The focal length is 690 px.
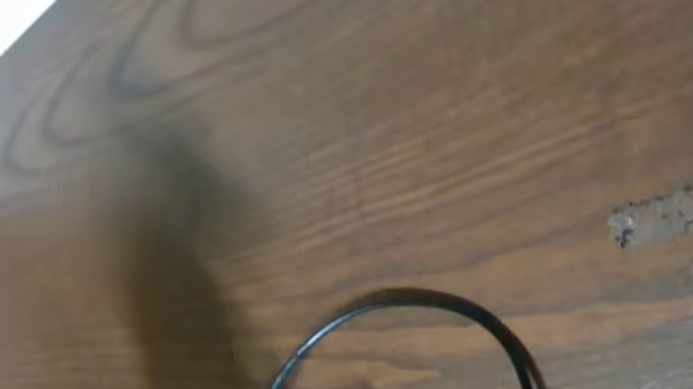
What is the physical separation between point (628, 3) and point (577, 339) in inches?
5.32

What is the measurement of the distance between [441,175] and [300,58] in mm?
120

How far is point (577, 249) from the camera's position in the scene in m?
0.271

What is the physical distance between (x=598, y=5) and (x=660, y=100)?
0.048m

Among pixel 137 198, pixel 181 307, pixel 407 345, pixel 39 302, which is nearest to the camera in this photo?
pixel 407 345

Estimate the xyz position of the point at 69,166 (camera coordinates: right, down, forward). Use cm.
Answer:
(-21.8, -2.1, 58.0)

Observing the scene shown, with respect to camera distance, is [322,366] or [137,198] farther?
[137,198]

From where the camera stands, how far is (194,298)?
45.4cm

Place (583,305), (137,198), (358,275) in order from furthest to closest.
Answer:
(137,198), (358,275), (583,305)

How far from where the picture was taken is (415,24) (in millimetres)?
337

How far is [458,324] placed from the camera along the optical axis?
31.0 cm

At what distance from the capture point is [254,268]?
0.415 m

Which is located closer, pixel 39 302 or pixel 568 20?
pixel 568 20

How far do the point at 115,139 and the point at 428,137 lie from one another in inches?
11.41

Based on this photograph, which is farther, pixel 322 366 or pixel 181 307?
pixel 181 307

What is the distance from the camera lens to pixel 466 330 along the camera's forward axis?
12.10 inches

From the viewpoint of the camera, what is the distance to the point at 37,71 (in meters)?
0.629

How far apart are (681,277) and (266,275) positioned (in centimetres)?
23.6

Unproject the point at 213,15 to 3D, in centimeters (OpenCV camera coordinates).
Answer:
(-8.2, -11.2, 45.3)

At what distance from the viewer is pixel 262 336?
0.406 metres

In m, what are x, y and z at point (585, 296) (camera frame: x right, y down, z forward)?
(0.097, 0.041, 0.267)

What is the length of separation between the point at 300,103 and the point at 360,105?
1.79 inches

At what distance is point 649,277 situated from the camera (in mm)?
250
